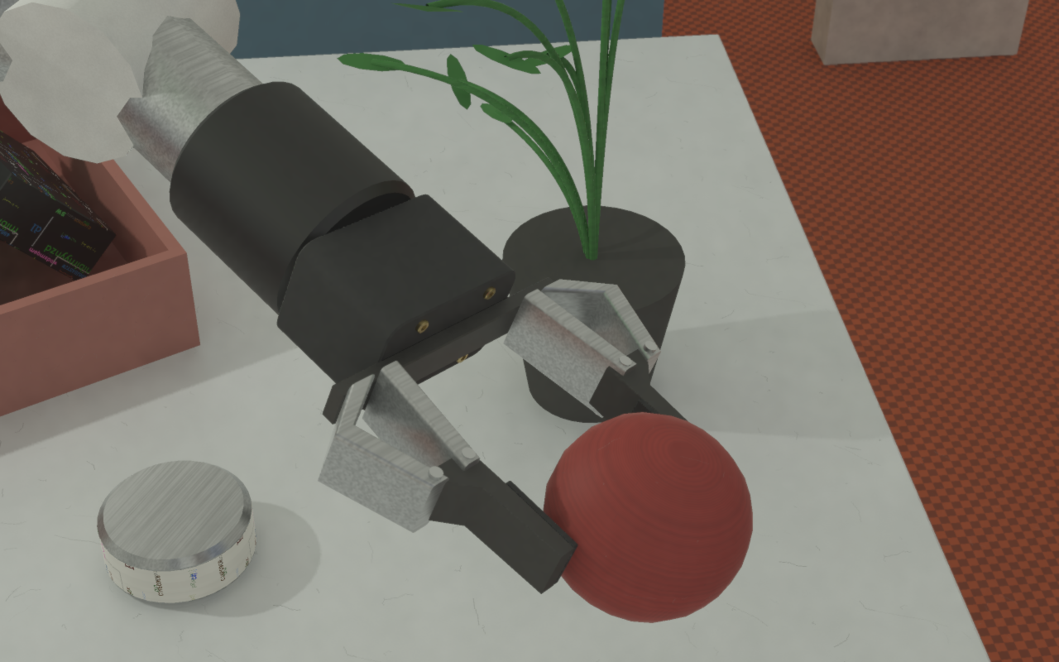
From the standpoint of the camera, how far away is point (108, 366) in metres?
1.05

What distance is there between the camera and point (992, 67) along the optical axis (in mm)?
2743

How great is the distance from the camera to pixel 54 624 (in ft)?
2.94

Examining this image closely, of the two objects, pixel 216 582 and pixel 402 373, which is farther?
pixel 216 582

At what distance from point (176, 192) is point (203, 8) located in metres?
0.08

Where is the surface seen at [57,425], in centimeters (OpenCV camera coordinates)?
(-29.2, 5.9, 102.0)

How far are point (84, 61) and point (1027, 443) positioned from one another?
164.9 centimetres

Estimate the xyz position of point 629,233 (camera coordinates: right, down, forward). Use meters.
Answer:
(0.061, -0.060, 1.014)

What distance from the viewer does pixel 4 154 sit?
1.09 m

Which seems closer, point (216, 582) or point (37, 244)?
point (216, 582)

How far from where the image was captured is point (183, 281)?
41.15 inches

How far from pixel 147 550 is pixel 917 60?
2129mm

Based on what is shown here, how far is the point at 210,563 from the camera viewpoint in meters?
0.90

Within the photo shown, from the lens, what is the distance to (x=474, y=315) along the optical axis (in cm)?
57.2

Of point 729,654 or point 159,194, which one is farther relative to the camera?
point 159,194

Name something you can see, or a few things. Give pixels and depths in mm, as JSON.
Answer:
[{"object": "can", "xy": [177, 531], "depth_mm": 903}]

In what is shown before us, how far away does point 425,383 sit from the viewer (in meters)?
1.05

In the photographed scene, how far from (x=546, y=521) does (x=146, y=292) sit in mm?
584
